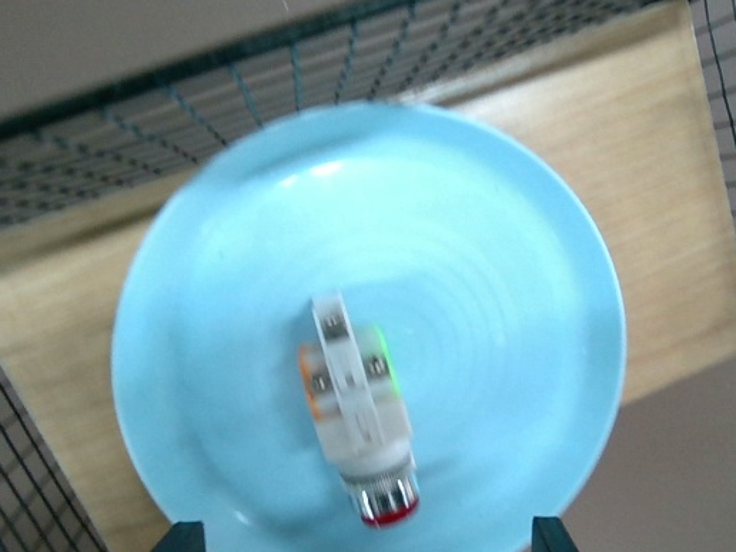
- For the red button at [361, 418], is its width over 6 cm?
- no
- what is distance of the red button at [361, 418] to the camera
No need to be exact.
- 20 cm
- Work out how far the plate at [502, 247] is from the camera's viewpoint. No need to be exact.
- 22 cm
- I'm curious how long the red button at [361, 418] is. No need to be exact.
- 9 cm
